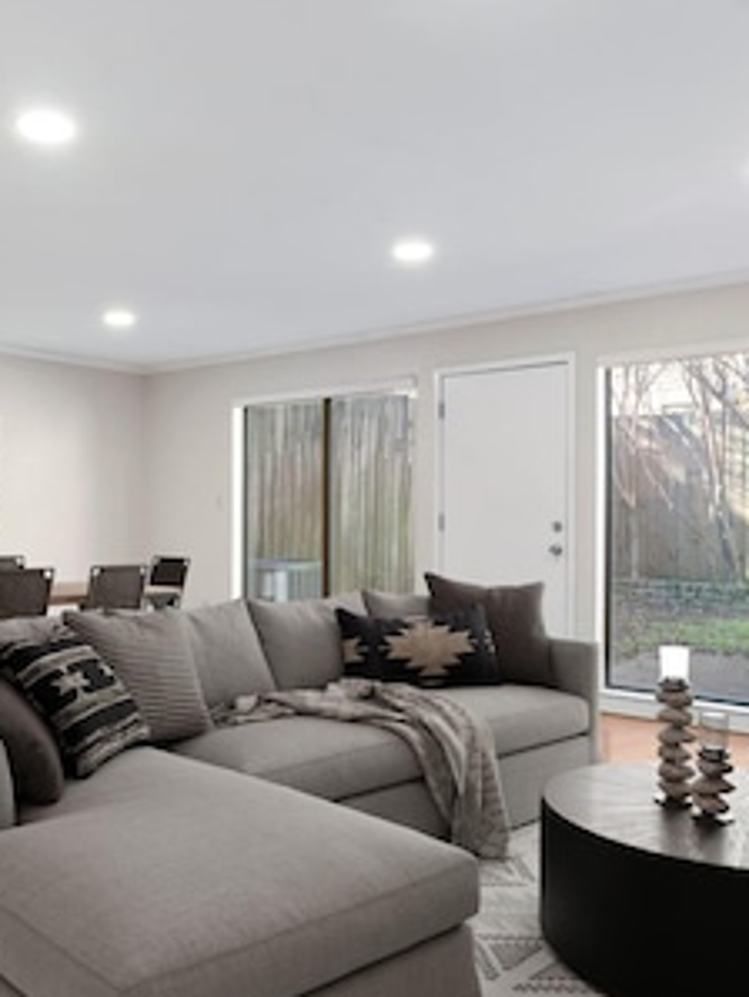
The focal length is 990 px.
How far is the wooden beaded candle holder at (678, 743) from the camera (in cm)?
260.0
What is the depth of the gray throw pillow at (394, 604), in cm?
418.8
